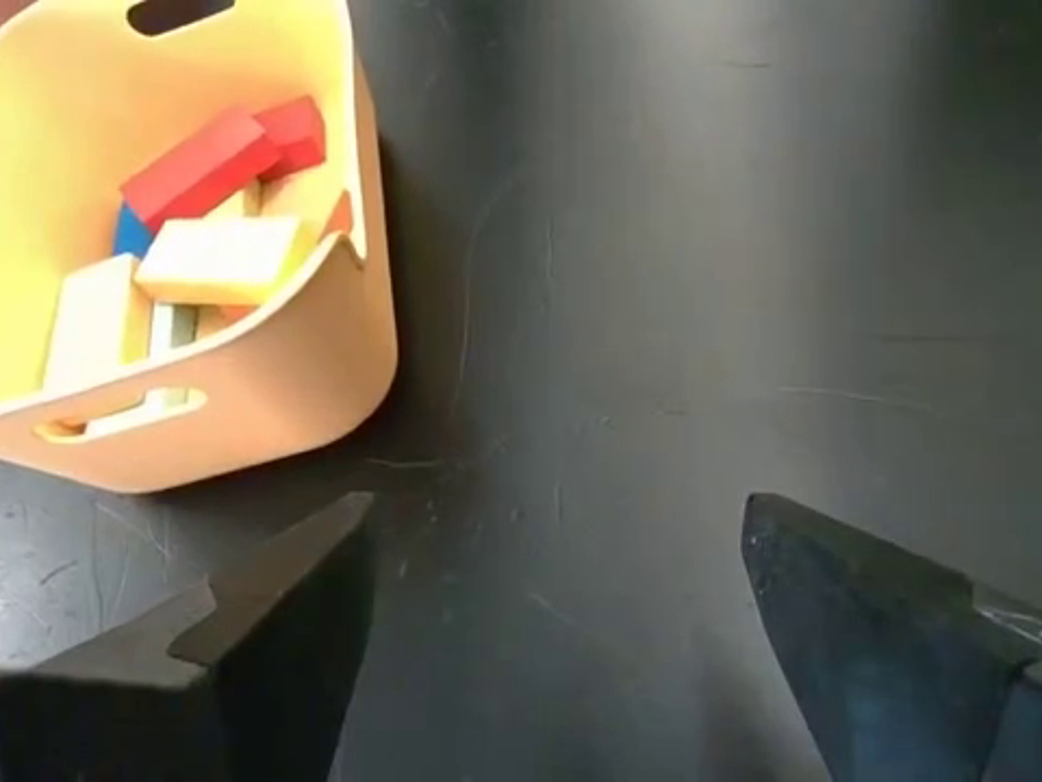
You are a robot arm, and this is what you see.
Lengthwise, the red block at x=226, y=153 comes in at around six centimetres.
Between the yellow bin at x=87, y=94 and the yellow block at x=218, y=261, the lens is nearest to the yellow block.
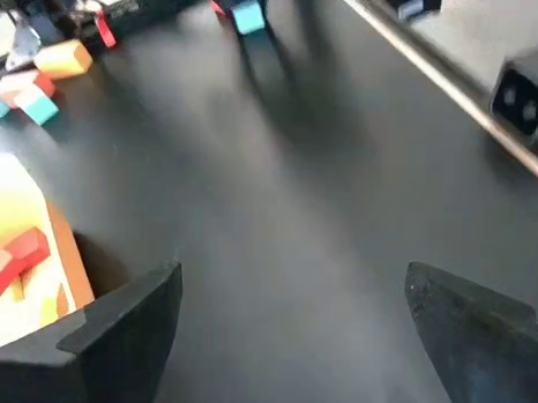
Lengthwise, the yellow bar block at x=62, y=59 comes in at around seven centimetres.
